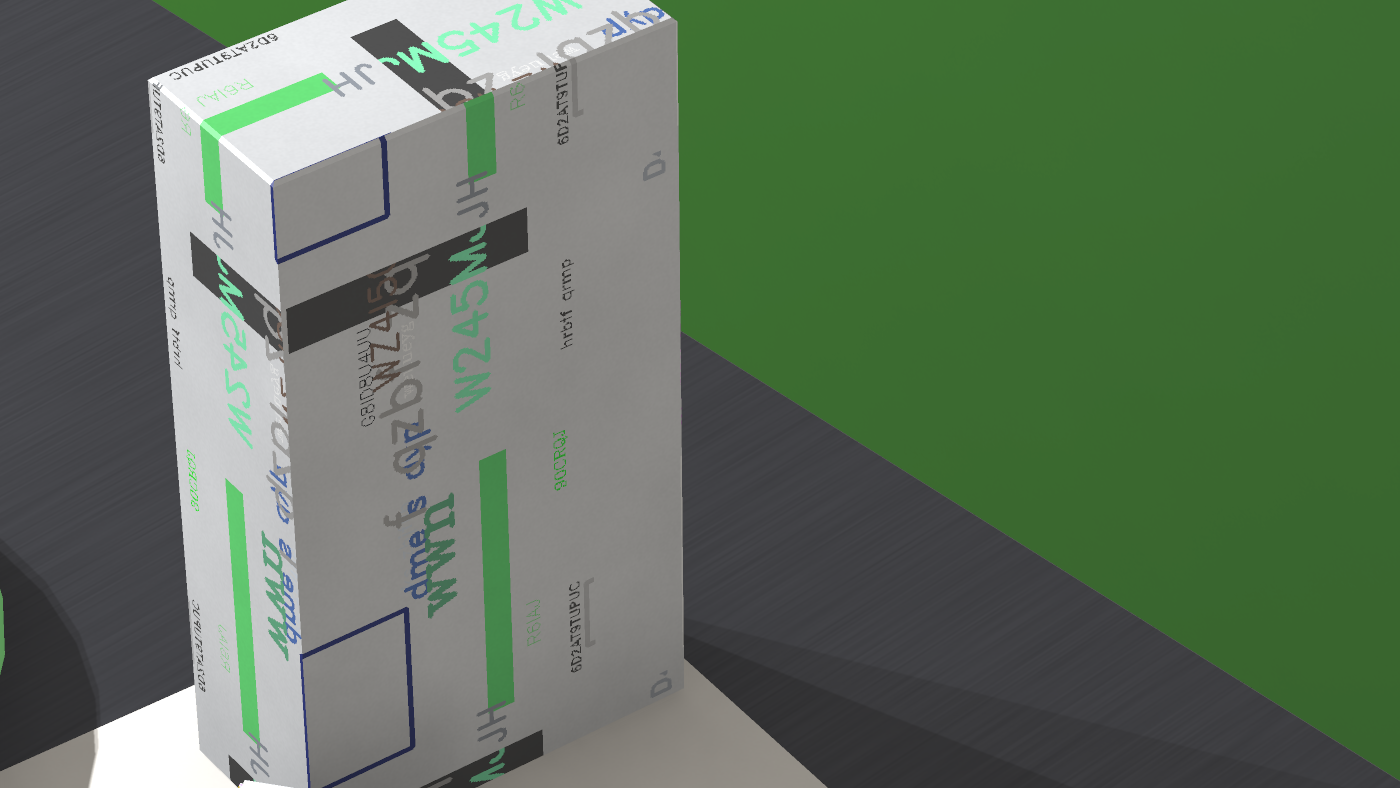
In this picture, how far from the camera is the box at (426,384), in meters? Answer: approx. 1.12 m
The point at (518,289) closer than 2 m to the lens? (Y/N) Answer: Y
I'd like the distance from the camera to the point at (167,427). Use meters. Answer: approx. 1.29 m
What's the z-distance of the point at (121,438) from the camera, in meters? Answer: approx. 1.29 m
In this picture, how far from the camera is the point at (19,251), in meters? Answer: approx. 1.34 m
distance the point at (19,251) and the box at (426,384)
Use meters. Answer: approx. 0.25 m
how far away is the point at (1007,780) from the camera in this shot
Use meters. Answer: approx. 1.19 m
